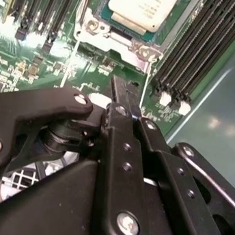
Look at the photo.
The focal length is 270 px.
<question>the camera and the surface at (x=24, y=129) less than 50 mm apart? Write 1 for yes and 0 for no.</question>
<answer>0</answer>
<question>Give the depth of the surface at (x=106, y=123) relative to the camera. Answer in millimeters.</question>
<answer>Around 110 mm.</answer>
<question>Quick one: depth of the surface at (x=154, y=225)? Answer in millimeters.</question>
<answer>Close to 78 mm.</answer>
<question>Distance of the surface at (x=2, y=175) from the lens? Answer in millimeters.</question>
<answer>I'd say 70 mm.</answer>
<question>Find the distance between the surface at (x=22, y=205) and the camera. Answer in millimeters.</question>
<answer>Approximately 62 mm.</answer>
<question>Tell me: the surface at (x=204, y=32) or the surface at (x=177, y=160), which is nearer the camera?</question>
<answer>The surface at (x=177, y=160) is closer.</answer>
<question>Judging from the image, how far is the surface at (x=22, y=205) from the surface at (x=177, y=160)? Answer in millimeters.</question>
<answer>Around 63 mm.</answer>
